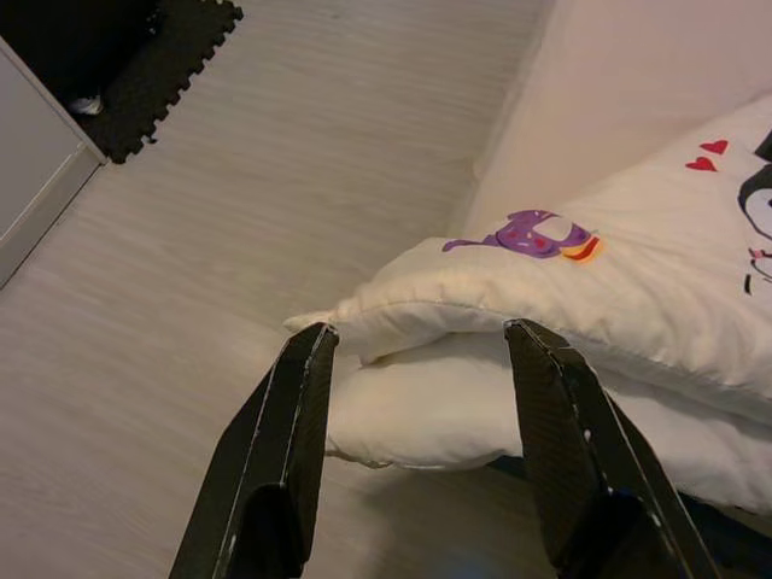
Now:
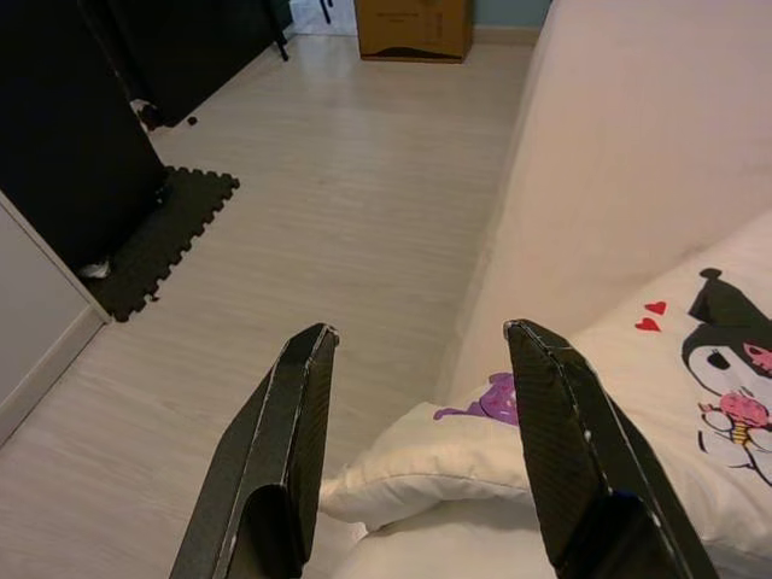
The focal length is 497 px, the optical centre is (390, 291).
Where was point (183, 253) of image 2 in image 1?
[182, 92]
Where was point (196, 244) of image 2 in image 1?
[194, 82]
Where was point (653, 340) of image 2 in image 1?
[706, 181]
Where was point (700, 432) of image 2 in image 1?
[748, 276]
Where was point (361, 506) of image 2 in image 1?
[356, 336]
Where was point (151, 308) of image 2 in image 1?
[149, 150]
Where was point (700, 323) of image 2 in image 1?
[766, 164]
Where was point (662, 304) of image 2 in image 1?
[723, 143]
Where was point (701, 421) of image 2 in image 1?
[750, 266]
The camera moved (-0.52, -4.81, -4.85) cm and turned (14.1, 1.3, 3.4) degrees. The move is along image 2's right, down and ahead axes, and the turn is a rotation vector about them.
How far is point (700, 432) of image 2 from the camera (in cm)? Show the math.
In image 1: (748, 276)
Lens distortion: small
Corrected for the turn = (748, 276) rotated by (-14.1, -1.3, -3.4) degrees = (739, 378)
Disparity in y = 378 - 432 = -54 px
Pixels from centre = 378 - 291 = 87 px
Depth = (focal length * move down - pixels from centre * move ahead) / disparity = (497 * (-4.81) - 87 * (-4.85)) / (-54) = (-2390.57 - (-421.95)) / (-54) = -1968.62 / (-54) = 36.5 cm
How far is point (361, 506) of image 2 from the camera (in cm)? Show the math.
In image 1: (356, 336)
Lens distortion: small
Corrected for the turn = (356, 336) rotated by (-14.1, -1.3, -3.4) degrees = (349, 467)
Disparity in y = 467 - 506 = -39 px
Pixels from centre = 467 - 291 = 176 px
Depth = (focal length * move down - pixels from centre * move ahead) / disparity = (497 * (-4.81) - 176 * (-4.85)) / (-39) = (-2390.57 - (-853.6)) / (-39) = -1536.97 / (-39) = 39.4 cm
